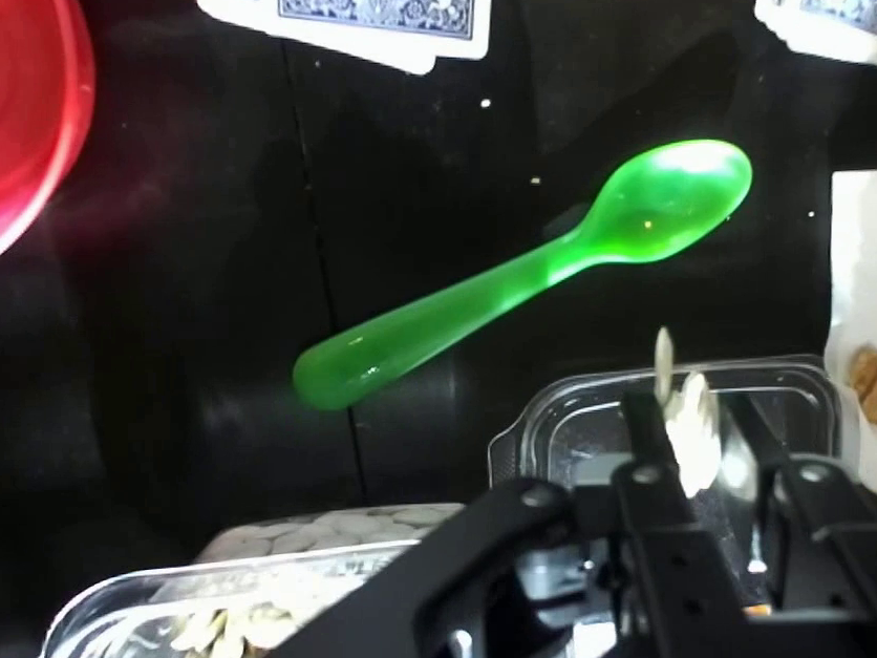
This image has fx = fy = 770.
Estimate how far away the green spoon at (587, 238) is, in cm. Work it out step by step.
Physical size: about 15.9 cm
Endpoints: (294, 385), (747, 159)
Apparent size = sqrt((747 - 294)^2 + (385 - 159)^2) = 506 px
Distance from the camera = focal length * physical size / apparent size = 770 * 15.9 / 506 = 24.2 cm
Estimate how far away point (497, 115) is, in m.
0.236
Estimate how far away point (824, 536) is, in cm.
10.5
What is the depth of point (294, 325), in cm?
24.6
